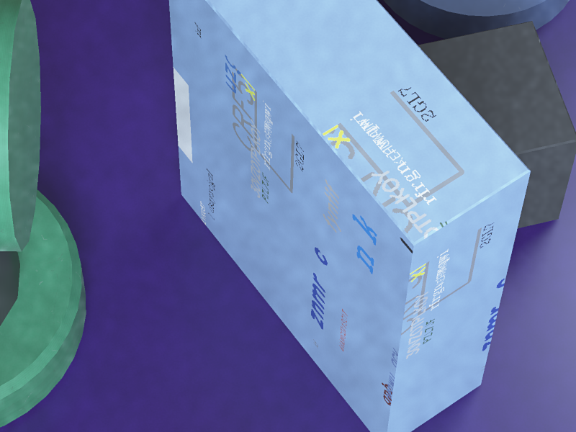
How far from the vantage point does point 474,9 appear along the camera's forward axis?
1.009 meters

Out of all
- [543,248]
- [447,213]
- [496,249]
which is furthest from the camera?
[543,248]

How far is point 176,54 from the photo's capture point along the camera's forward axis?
2.852 feet

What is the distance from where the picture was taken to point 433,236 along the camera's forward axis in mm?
752

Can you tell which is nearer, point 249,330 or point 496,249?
point 496,249

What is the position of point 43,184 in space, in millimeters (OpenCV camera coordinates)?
(-120, -15, 983)

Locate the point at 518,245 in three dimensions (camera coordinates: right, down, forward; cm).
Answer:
(11.2, 1.4, 97.0)

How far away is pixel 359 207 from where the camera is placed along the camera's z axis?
0.775 m

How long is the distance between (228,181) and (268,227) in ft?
0.103

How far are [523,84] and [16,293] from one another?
25.2cm

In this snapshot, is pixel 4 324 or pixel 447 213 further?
pixel 4 324

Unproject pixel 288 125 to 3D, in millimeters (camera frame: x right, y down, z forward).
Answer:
(0, -36, 795)

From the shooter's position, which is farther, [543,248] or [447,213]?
[543,248]

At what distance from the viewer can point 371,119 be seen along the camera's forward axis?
2.536 ft

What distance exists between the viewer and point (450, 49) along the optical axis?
0.937 meters

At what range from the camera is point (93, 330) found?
0.944 m

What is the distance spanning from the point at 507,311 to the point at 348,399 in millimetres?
91

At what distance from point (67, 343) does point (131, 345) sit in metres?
0.039

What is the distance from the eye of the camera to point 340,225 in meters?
0.805

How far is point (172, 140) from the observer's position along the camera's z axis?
99.7 cm

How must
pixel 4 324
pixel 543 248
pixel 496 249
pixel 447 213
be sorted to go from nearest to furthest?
pixel 447 213 → pixel 496 249 → pixel 4 324 → pixel 543 248

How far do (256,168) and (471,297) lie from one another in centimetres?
10.8

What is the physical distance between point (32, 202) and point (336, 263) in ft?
0.421
